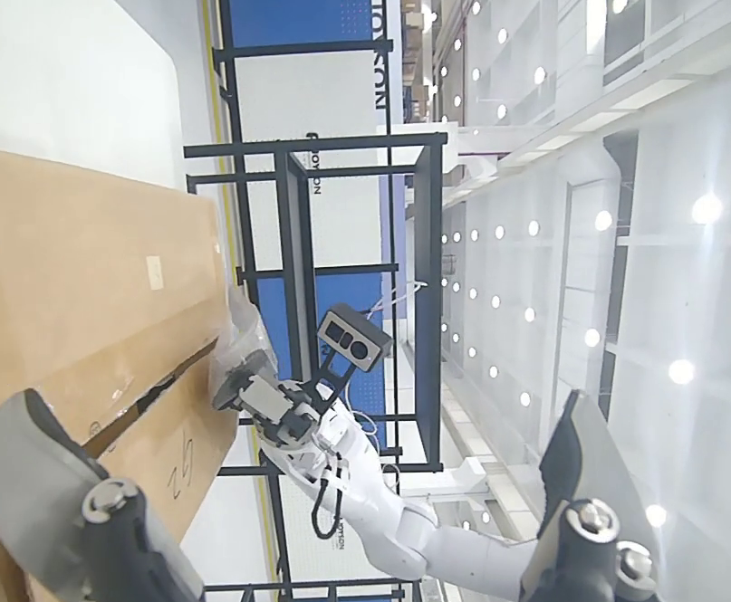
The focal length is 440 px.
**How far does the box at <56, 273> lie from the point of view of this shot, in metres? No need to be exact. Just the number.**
0.17

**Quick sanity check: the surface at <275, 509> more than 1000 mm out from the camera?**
Yes

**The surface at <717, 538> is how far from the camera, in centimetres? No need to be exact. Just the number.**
358

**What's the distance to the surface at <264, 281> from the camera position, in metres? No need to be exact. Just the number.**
3.20

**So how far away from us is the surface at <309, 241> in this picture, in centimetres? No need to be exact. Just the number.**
132

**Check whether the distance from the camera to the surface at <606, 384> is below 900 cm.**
Yes

